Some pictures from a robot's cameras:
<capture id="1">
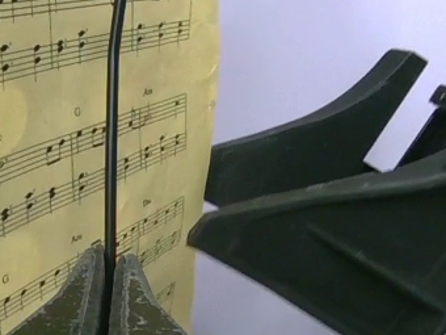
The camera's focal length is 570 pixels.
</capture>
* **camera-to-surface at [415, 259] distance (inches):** 7.5
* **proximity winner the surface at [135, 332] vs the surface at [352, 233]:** surface at [135, 332]
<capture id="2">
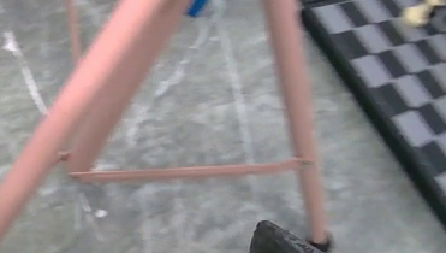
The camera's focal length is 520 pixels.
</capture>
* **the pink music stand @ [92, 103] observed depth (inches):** 7.3
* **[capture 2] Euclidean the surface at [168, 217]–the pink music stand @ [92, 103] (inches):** 9.1
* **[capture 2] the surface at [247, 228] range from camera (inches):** 17.1
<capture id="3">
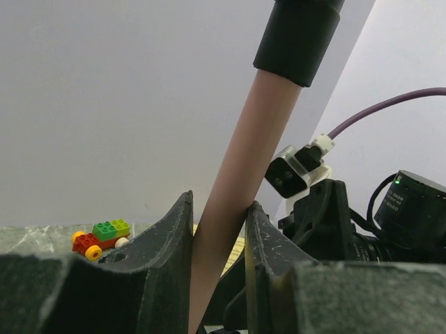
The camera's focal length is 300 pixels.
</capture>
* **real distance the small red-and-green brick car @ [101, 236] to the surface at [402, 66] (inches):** 32.3
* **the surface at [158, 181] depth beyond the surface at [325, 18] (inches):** 24.0
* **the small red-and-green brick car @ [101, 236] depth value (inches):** 22.3
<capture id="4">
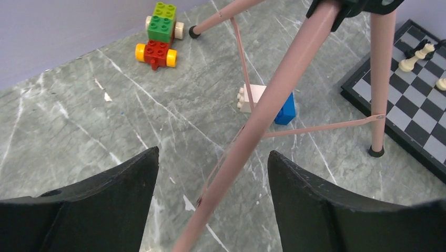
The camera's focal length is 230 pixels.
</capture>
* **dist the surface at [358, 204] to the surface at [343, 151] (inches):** 13.0
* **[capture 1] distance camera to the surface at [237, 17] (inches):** 26.2
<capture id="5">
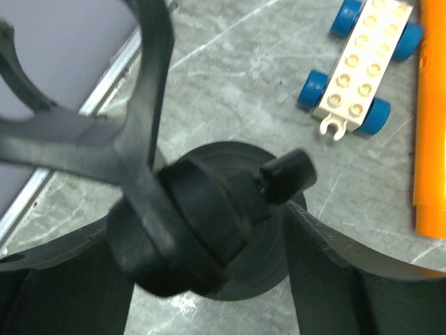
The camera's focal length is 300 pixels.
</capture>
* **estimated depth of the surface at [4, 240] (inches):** 9.4
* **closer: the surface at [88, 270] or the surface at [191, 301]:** surface at [88, 270]
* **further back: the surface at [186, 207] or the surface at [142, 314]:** surface at [142, 314]
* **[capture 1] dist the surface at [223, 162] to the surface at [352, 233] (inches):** 3.2
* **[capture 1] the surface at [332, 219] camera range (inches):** 7.3
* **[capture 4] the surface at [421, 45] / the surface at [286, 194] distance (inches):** 20.2
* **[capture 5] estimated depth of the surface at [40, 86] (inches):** 9.2
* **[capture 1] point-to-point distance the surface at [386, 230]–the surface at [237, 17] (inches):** 20.3
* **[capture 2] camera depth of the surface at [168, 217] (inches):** 15.9
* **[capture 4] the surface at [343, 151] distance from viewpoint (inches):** 14.1
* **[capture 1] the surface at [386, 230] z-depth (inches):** 7.4
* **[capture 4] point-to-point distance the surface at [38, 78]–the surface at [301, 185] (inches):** 15.5
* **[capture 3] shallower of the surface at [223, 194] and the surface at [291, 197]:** surface at [223, 194]
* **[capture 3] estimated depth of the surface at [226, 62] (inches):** 26.5
